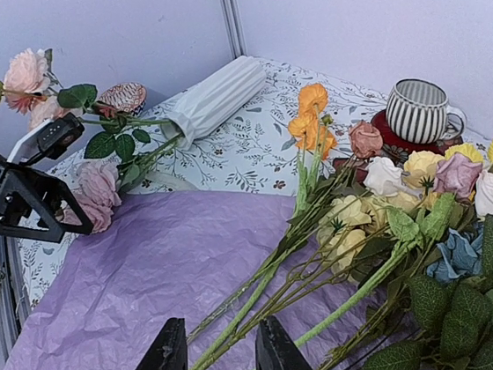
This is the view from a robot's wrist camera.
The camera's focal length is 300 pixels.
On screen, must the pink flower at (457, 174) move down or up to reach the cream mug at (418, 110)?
up
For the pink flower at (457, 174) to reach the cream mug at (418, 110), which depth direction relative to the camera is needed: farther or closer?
farther
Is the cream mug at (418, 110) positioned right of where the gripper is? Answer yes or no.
Yes
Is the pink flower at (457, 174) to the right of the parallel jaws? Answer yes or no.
Yes
